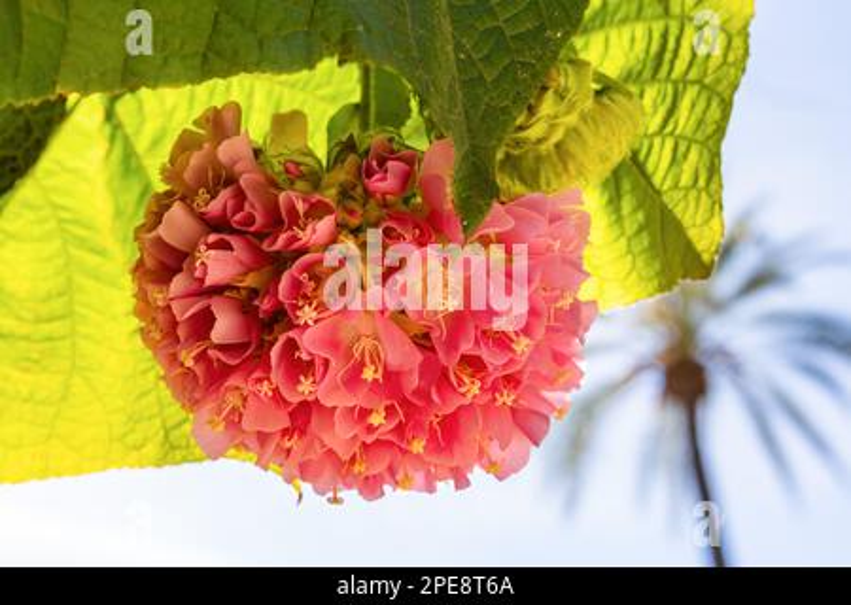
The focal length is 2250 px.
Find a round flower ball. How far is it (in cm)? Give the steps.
Pixel: (354, 352)
Edges: (138, 235), (577, 382)
Span in pixels = sqrt((577 - 138)^2 + (382 - 235)^2) = 463 px
Actual span ≈ 12.8 cm
Distance = focal length * actual span / span in pixels = 2250 * 12.8 / 463 = 62.2 cm
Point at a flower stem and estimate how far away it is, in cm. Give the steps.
Pixel: (365, 99)
Edges: (365, 131), (367, 65)
Span in pixels = sqrt((367 - 365)^2 + (131 - 65)^2) = 66 px
Actual span ≈ 1.9 cm
Distance = focal length * actual span / span in pixels = 2250 * 1.9 / 66 = 64.8 cm
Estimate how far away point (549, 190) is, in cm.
63.4
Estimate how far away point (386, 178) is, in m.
0.605
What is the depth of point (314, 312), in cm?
60.3
